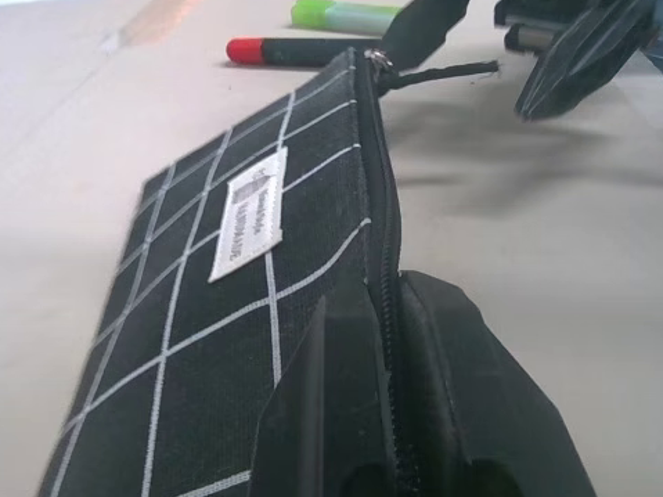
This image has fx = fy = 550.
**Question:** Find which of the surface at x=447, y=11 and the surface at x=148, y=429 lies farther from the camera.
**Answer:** The surface at x=447, y=11

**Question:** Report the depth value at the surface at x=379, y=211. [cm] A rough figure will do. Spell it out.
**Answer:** Twelve centimetres

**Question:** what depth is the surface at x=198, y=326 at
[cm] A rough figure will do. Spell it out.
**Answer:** Fifteen centimetres

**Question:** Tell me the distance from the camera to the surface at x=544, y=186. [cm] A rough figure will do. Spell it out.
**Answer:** Twenty-four centimetres

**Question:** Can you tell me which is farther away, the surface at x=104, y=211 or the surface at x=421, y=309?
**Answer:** The surface at x=104, y=211

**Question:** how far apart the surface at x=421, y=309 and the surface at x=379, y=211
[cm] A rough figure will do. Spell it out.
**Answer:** Five centimetres

